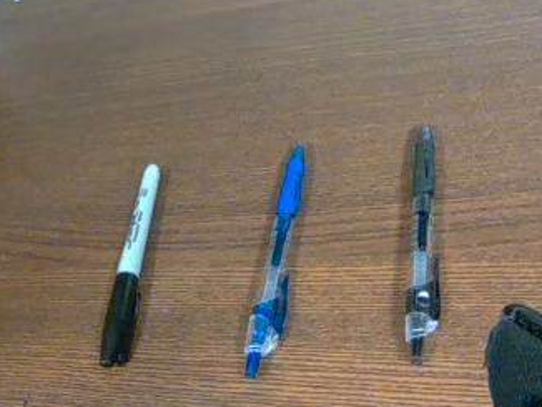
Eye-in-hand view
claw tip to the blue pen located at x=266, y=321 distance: 16.3 centimeters
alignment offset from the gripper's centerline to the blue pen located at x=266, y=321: 1.3 centimeters to the right; 11.1 centimeters down
